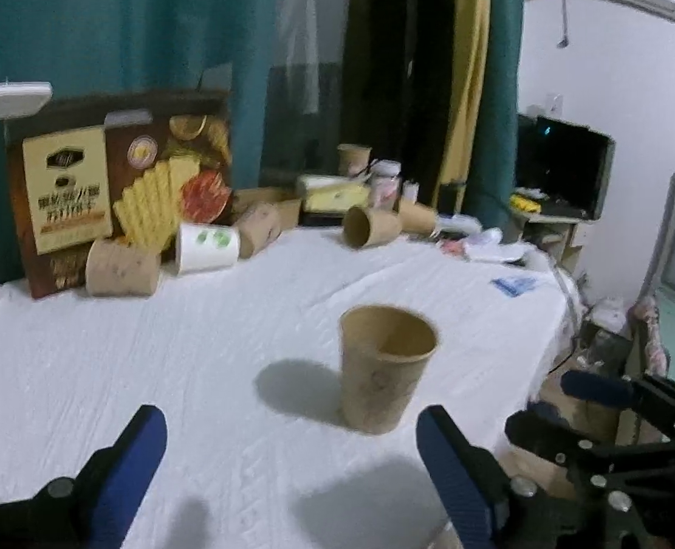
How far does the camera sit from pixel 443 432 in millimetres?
97

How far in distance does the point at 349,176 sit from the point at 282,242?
0.893 feet

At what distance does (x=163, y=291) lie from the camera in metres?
0.437

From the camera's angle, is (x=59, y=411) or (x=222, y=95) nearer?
(x=59, y=411)

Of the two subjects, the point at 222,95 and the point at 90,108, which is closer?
the point at 90,108

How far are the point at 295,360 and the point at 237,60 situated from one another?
1.688 feet

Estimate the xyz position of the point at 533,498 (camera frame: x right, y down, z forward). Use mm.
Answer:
(48, 50, 67)

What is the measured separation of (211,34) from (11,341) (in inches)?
21.81

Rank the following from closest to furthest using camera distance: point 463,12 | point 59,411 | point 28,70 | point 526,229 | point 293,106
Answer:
point 59,411
point 28,70
point 463,12
point 526,229
point 293,106

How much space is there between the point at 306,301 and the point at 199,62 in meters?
0.450

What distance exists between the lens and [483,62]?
3.378 feet

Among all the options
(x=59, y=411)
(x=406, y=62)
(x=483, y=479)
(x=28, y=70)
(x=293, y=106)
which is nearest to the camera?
(x=483, y=479)

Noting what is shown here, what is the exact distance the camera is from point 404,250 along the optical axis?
650 mm

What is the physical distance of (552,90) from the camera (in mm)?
1741

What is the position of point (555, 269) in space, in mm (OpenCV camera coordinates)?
(430, -20, 644)

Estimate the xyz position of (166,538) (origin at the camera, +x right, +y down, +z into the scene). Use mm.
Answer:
(-98, 157, 164)

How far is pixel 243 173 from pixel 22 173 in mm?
421

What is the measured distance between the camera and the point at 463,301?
501mm

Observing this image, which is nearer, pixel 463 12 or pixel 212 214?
pixel 212 214

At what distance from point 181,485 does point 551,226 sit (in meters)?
1.671

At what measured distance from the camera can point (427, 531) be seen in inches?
7.78

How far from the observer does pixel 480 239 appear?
699 millimetres

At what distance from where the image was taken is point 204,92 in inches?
18.51
